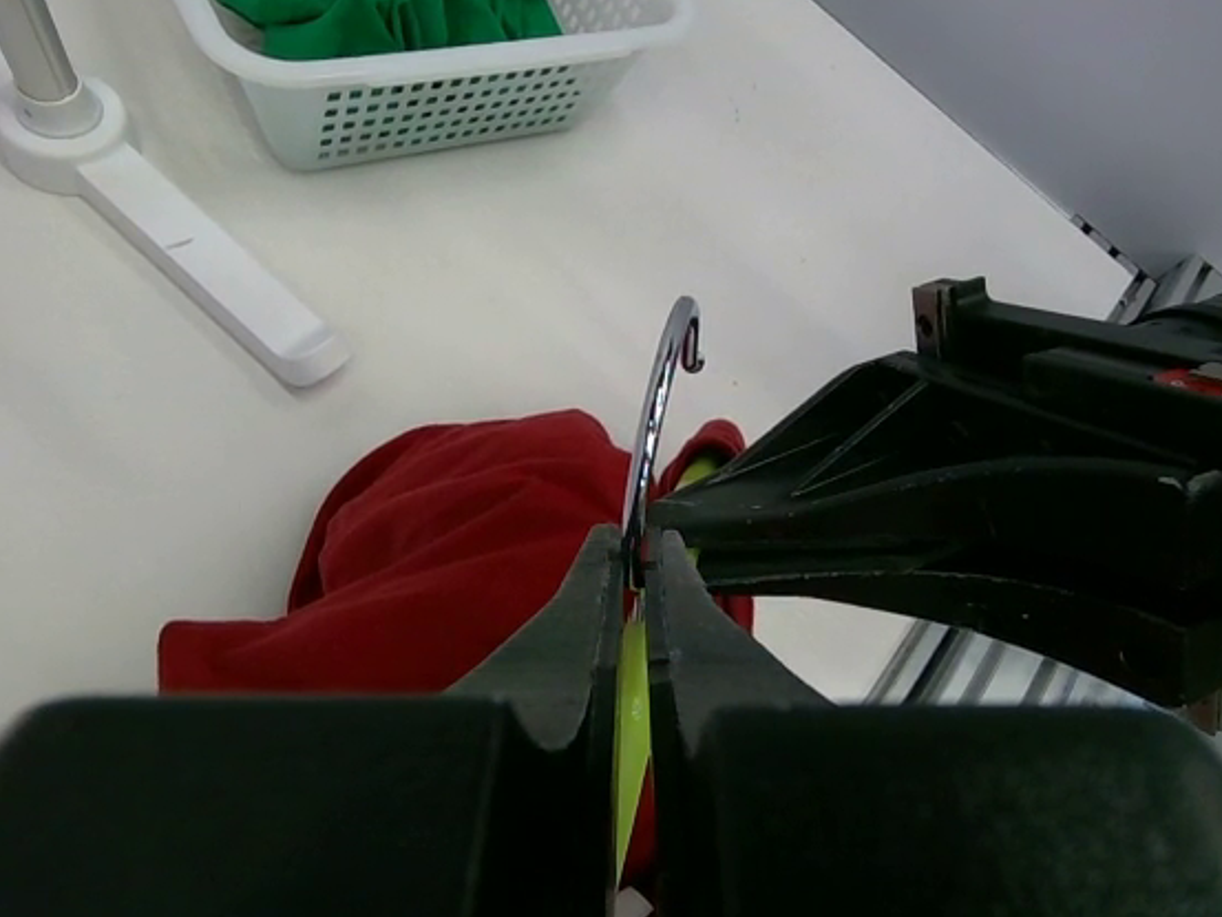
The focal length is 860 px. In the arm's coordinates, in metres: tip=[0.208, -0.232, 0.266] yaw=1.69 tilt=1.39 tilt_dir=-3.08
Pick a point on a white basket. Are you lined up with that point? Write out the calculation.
White basket: pixel (336, 111)
Spot straight below the gripper: (455, 771)
Error right in the image ≈ -0.100 m
Error up in the image ≈ 0.288 m
Image right, in the arm's axes = (cos(yaw), sin(yaw)) = (cos(1.69), sin(1.69)) = (-0.119, 0.993)
Image up, in the arm's axes = (-sin(yaw), cos(yaw)) = (-0.993, -0.119)
Move = error right × image right + error up × image up = -0.100 × (-0.119, 0.993) + 0.288 × (-0.993, -0.119) = (-0.274, -0.134) m
Goal = tip + move = (0.208, -0.232) + (-0.274, -0.134) = (-0.066, -0.366) m
Distance to move = √((-0.274)² + (-0.134)²) = 0.305 m
Lined up (within 0.02 m)? 0.305 ≥ 0.02, so no
